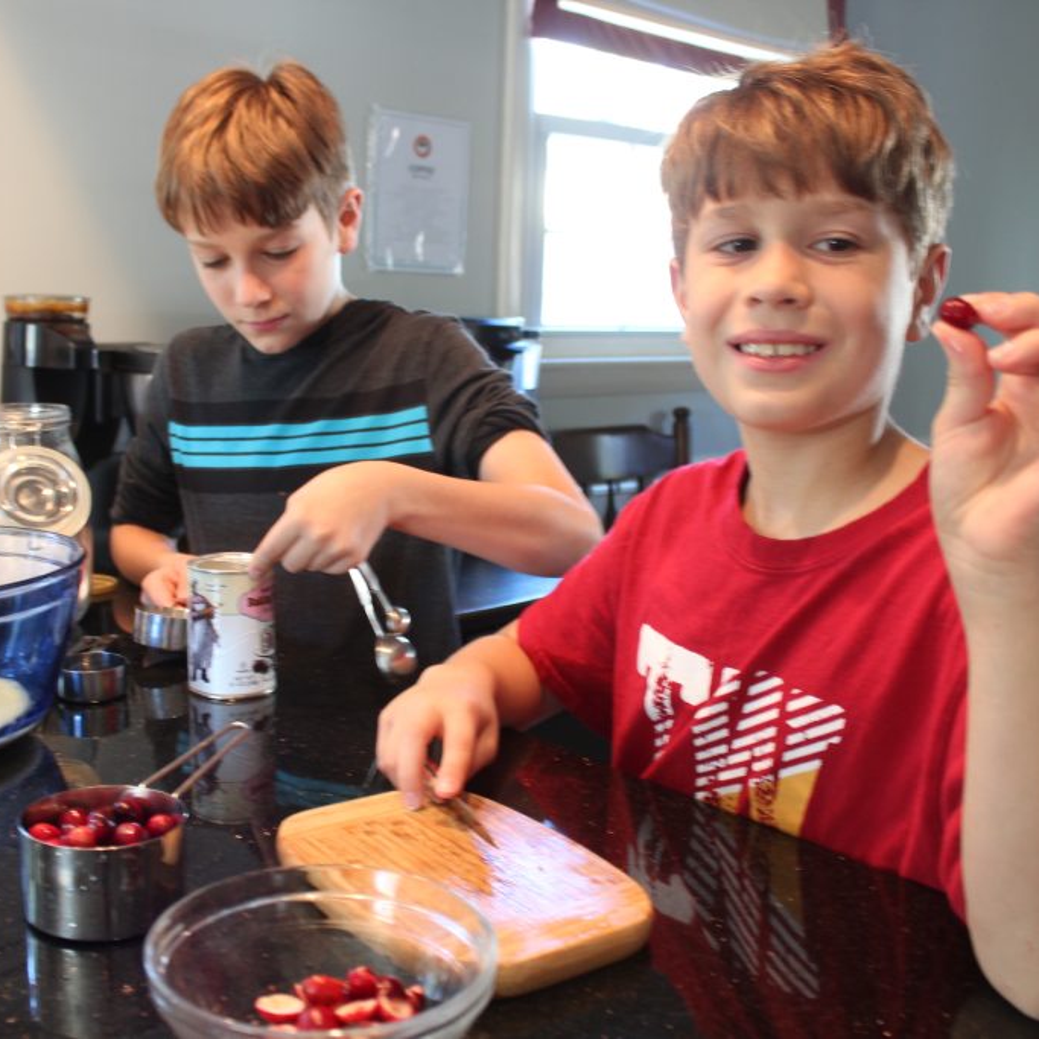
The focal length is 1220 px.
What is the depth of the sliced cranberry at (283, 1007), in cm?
53.1
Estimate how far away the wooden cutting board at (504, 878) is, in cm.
66.5
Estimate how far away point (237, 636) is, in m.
0.98
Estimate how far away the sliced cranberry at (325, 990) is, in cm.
53.0
